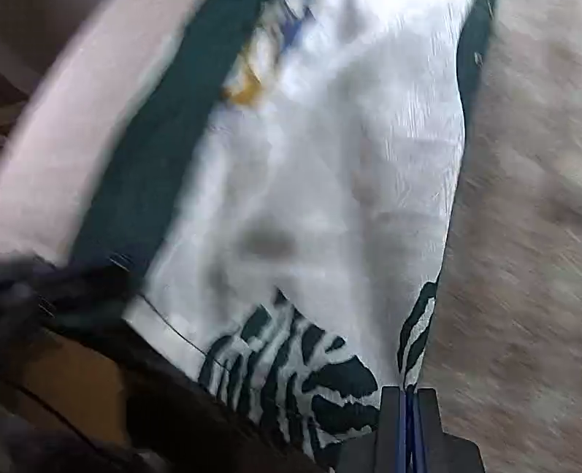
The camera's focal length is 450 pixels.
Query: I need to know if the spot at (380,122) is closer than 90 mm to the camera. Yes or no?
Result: No.
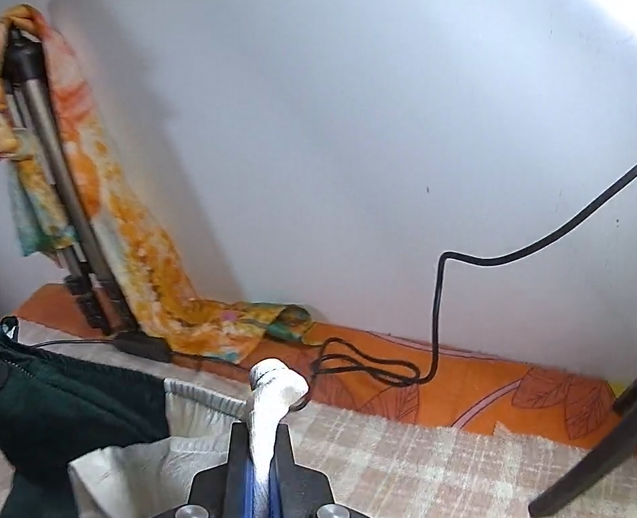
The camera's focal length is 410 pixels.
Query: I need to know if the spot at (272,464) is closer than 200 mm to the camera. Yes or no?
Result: Yes.
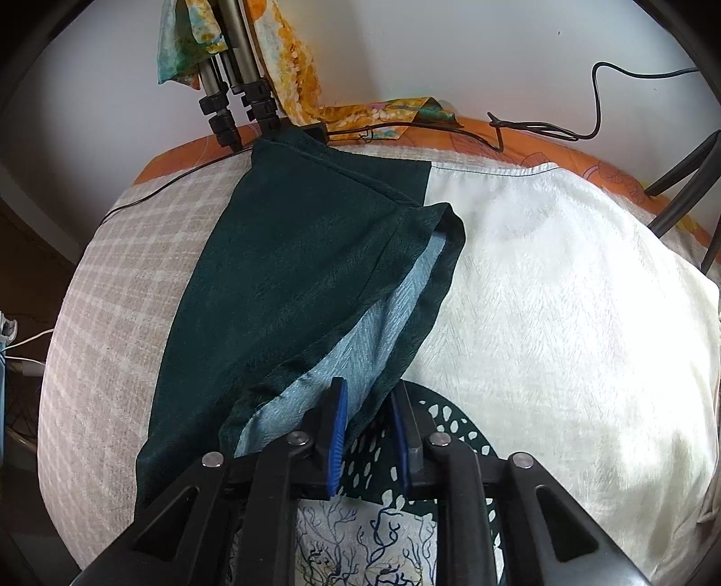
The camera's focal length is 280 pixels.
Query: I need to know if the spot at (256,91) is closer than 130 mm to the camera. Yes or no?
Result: No.
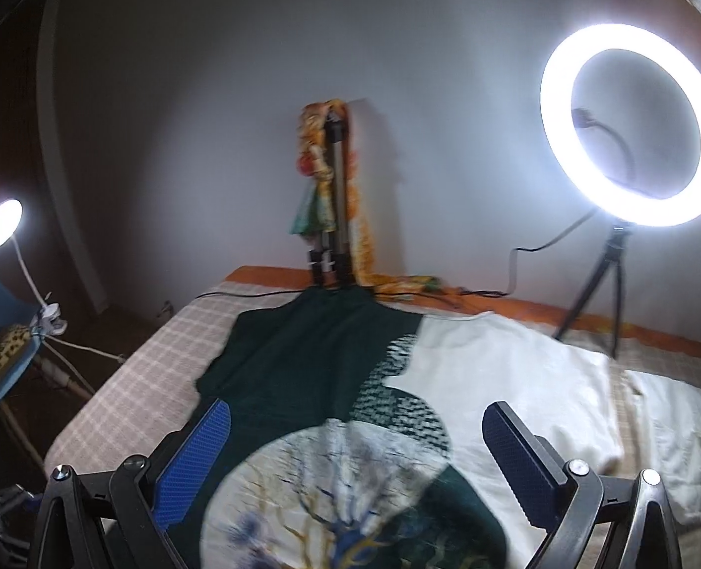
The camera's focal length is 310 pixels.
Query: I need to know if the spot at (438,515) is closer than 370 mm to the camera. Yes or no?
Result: Yes.
